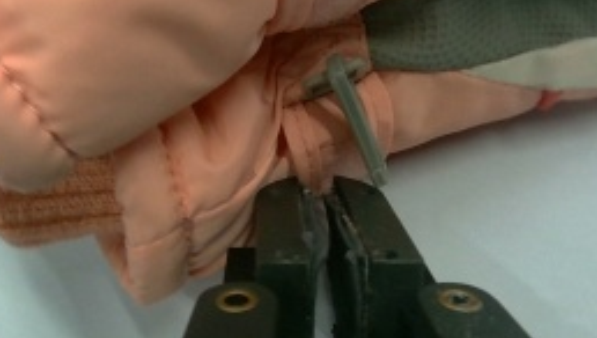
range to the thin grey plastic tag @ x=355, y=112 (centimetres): 9
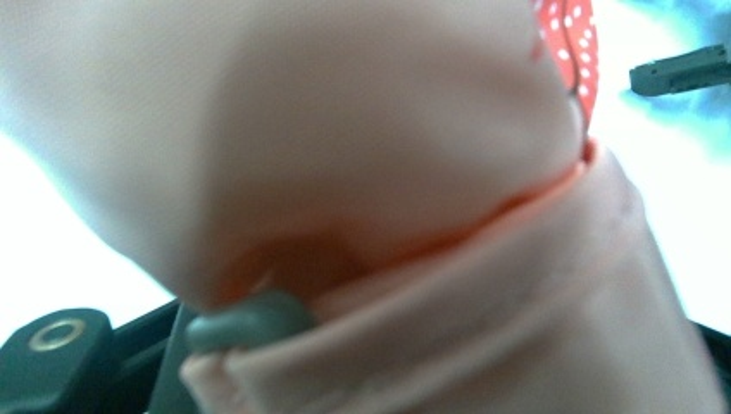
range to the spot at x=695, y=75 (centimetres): 20
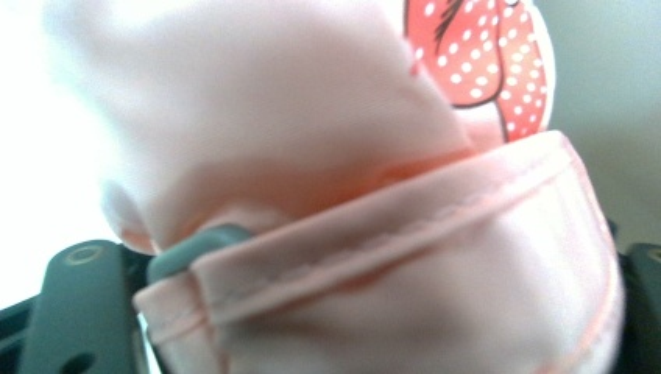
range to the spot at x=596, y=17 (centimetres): 16
